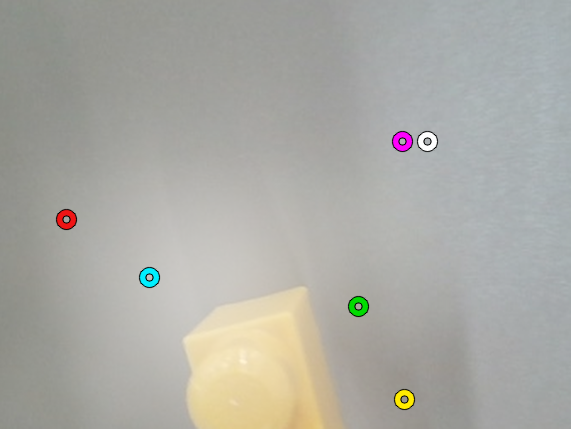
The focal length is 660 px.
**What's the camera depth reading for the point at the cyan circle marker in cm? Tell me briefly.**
Depth: 21.6 cm.

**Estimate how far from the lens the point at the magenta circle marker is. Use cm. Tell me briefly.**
The camera is 20.0 cm from the point at the magenta circle marker.

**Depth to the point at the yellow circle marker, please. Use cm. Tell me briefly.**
The camera is 20.8 cm from the point at the yellow circle marker.

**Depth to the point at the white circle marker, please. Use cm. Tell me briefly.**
Looks like 19.9 cm.

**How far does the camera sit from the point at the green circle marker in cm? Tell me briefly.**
Approximately 20.7 cm.

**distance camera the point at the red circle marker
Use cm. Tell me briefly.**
21.8 cm or so.

